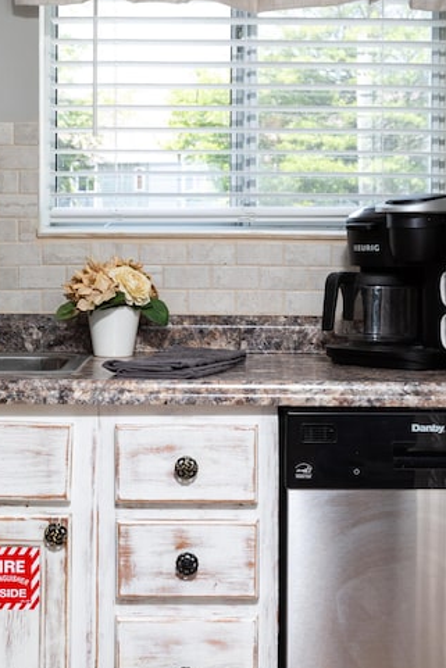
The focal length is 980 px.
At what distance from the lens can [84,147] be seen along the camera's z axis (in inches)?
100

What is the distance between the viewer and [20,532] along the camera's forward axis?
1.89 metres

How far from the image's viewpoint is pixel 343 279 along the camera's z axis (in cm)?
227

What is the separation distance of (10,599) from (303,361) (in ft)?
2.76

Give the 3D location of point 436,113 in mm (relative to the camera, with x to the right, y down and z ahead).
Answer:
(561, -580, 2546)

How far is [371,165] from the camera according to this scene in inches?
100

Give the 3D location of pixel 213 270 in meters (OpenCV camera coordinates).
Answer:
(-0.02, -0.16, 2.51)

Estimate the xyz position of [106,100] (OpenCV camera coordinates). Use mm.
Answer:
(-303, -606, 2522)

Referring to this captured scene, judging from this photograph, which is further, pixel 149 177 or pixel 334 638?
pixel 149 177

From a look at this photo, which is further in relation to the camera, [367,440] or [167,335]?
[167,335]

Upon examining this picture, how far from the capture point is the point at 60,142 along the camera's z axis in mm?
2551

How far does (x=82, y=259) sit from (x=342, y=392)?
3.06ft

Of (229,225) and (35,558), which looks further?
(229,225)

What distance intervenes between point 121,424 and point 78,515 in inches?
7.5

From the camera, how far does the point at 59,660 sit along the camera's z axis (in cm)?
190

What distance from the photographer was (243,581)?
1.89 metres

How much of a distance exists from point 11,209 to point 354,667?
4.54 ft

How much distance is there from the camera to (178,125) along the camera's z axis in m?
2.53

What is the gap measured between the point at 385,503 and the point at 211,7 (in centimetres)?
139

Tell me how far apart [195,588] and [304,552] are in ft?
0.72

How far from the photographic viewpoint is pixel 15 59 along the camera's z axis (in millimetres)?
2487
